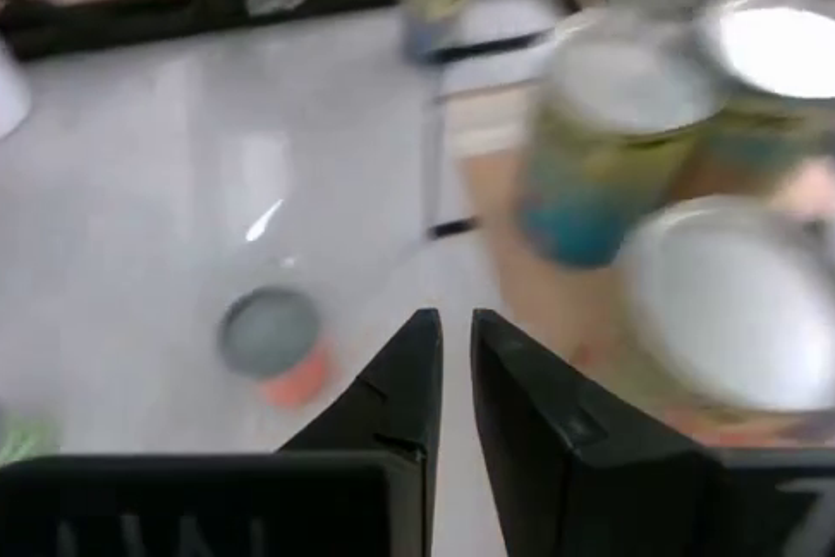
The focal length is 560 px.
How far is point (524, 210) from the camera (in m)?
0.272
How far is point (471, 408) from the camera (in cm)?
38.6
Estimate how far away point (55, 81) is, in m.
0.570
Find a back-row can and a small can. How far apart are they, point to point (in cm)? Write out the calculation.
Back-row can: at (686, 110), depth ≈ 19.7 cm
Small can: at (629, 98), depth ≈ 20.1 cm
Gap across the image ≈ 2.0 cm
Depth gap = 20.1 − 19.7 = 0.4 cm
Total distance = √(gap across the image² + depth gap²) = √(2.0² + 0.4²) = 2.0 cm
